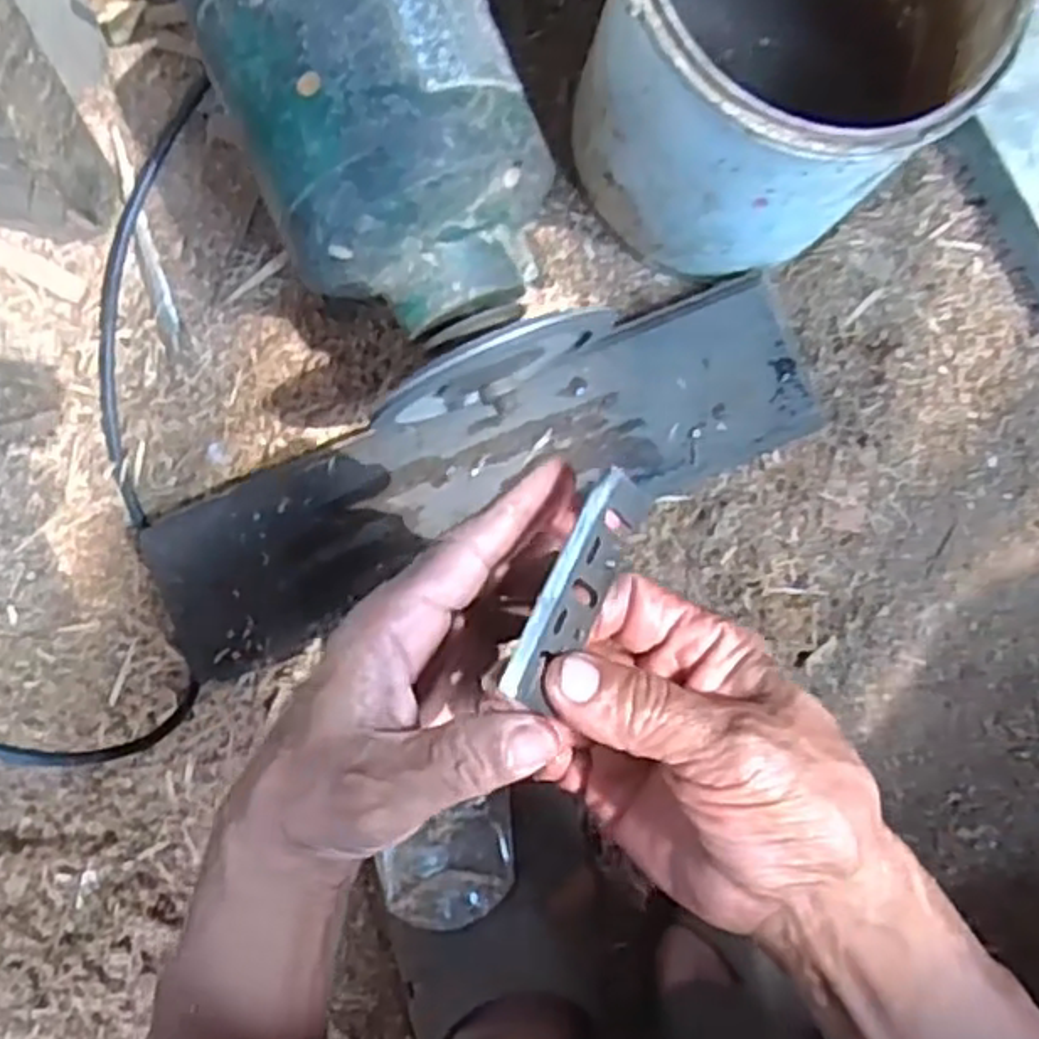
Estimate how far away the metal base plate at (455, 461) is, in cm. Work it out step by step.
Endpoints: (155, 594), (785, 337)
True size ≈ 38.1 cm
Apparent size = √((785 − 155)² + (594 − 337)²) = 680 px
Focal length ≈ 1000 px
Depth = focal length × true size / apparent size = 1000 × 38.1 / 680 = 56.0 cm
